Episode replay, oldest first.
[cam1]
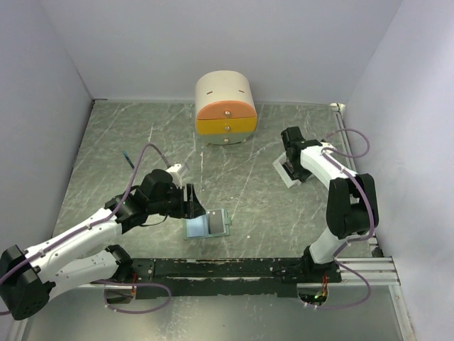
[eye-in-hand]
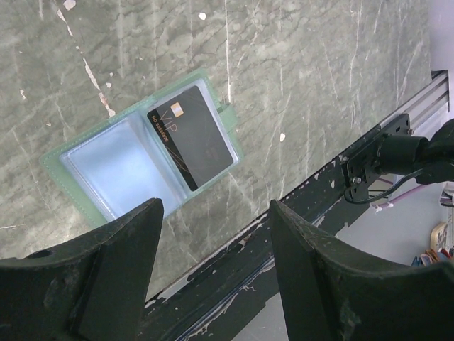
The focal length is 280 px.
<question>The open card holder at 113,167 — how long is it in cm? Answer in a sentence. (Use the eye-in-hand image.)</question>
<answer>Along its longest axis, the open card holder at 113,167 measures 16.5 centimeters.</answer>
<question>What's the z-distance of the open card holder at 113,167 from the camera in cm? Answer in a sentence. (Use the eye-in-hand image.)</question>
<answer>In camera coordinates, the open card holder at 113,167 has a depth of 22.9 centimeters.</answer>
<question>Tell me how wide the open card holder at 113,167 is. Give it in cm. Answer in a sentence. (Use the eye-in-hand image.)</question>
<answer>From the image, the width of the open card holder at 113,167 is estimated at 9.9 centimeters.</answer>
